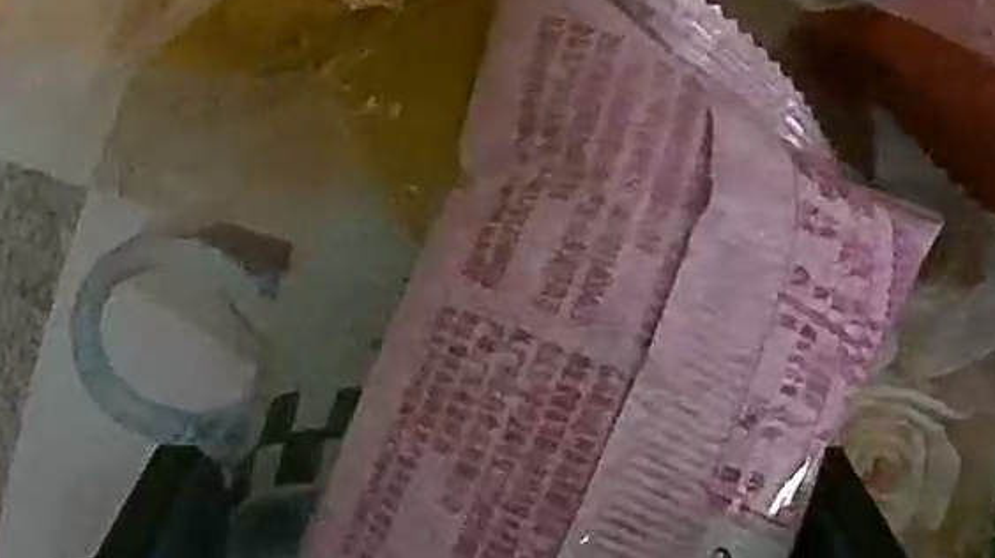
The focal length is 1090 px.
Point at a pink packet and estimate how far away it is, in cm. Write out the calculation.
Position in the image: (637, 334)
Endpoints: (371, 371), (785, 554)
Size in pixels = √((785 - 371)² + (554 - 371)²) = 453 px
Real size ≈ 4.2 cm
Depth = focal length × real size / size in pixels = 1090 × 4.2 / 453 = 10.1 cm
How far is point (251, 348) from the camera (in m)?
0.12
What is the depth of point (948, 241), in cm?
13.3
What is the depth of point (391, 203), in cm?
12.8
